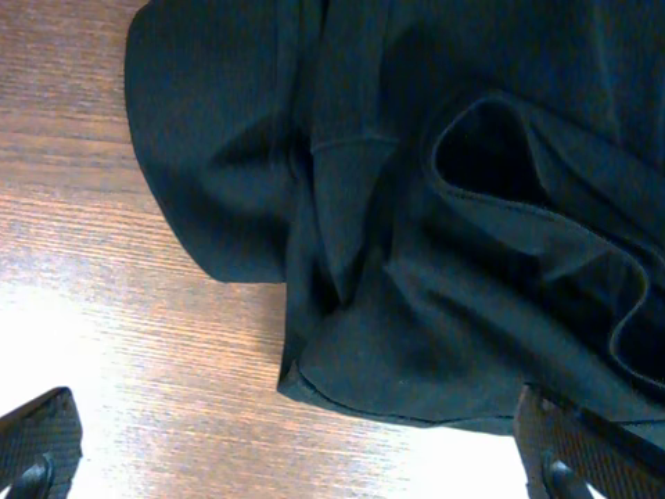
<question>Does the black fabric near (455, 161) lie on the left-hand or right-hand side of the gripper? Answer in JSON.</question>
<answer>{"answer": "right"}</answer>
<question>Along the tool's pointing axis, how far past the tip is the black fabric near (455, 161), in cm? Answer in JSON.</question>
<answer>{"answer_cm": 7.2}</answer>
